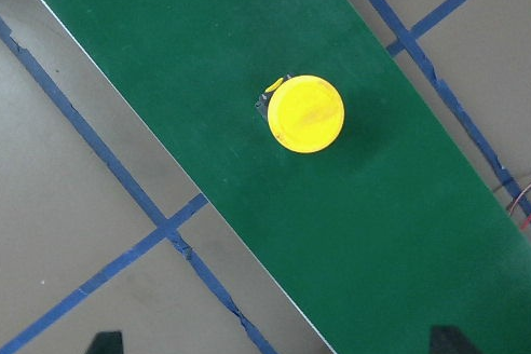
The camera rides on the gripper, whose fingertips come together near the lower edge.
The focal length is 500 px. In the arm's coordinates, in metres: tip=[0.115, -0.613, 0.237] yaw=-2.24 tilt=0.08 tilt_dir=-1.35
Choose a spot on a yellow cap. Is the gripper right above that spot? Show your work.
Yellow cap: pixel (304, 109)
Spot straight below the gripper: (242, 234)
Gap right in the image ≈ 0.033 m
Gap up in the image ≈ 0.079 m
Image right, in the arm's axes = (cos(yaw), sin(yaw)) = (cos(-2.24), sin(-2.24)) = (-0.620, -0.784)
Image up, in the arm's axes = (-sin(yaw), cos(yaw)) = (0.784, -0.620)
Move = gap right * image right + gap up * image up = 0.033 * (-0.620, -0.784) + 0.079 * (0.784, -0.620) = (0.041, -0.075) m
Target = tip + move = (0.115, -0.613) + (0.041, -0.075) = (0.156, -0.688) m
Distance to move = sqrt(0.041^2 + (-0.075)^2) = 0.085 m
Lined up (within 0.02 m)? 0.085 >= 0.02, so no
